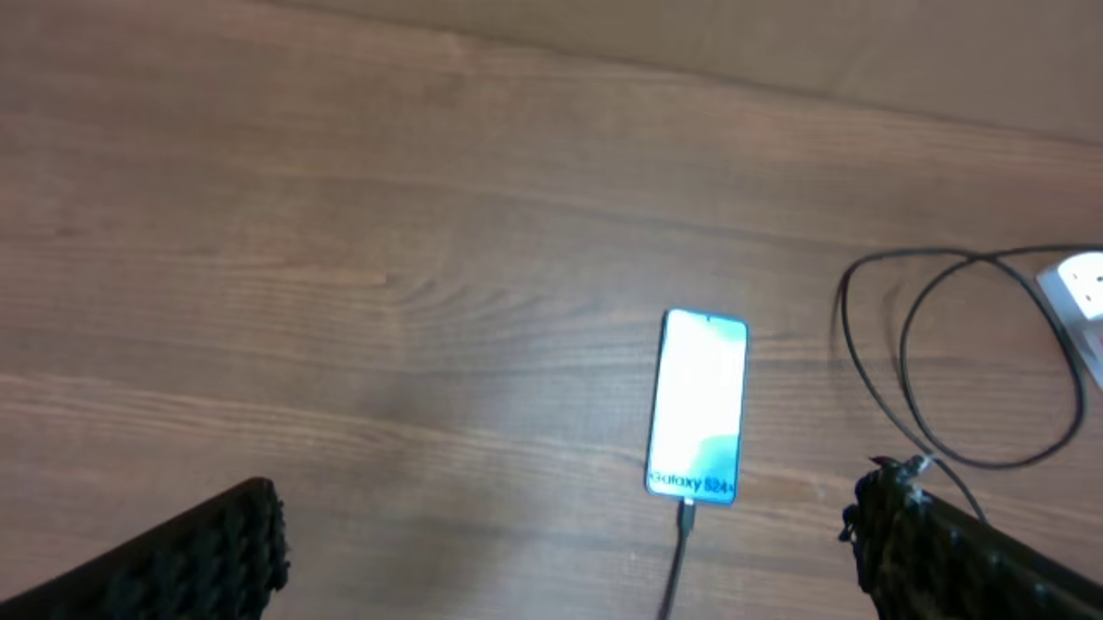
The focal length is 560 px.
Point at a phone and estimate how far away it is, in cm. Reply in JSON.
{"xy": [707, 338], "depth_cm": 49.1}
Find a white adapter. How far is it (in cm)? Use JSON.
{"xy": [1071, 283], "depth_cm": 51.5}
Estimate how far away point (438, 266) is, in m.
0.491
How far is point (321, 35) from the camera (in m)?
0.534
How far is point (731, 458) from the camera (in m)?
0.468
